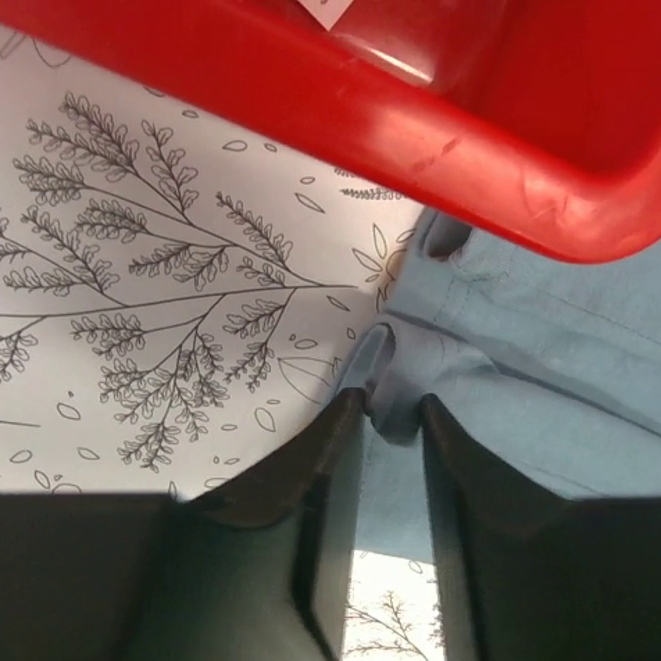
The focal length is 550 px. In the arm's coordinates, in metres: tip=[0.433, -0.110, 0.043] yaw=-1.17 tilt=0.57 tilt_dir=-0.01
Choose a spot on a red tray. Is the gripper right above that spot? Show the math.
Red tray: at (418, 134)
Going straight down, the gripper lands at: (388, 404)
Error right in the picture ≈ -0.010 m (as if seen from straight overhead; perspective puts the point's pixel right of the landing spot)
Error up in the picture ≈ 0.069 m
Picture right, in the arm's axes = (cos(yaw), sin(yaw)) = (cos(-1.17), sin(-1.17)) = (0.390, -0.921)
Picture up, in the arm's axes = (-sin(yaw), cos(yaw)) = (0.921, 0.390)
Move = error right × picture right + error up × picture up = -0.010 × (0.390, -0.921) + 0.069 × (0.921, 0.390) = (0.060, 0.036) m
Target = tip + move = (0.433, -0.110) + (0.060, 0.036) = (0.493, -0.074) m
Length of the move = √(0.060² + 0.036²) = 0.070 m
Lined up (within 0.02 m)? 0.070 ≥ 0.02, so no
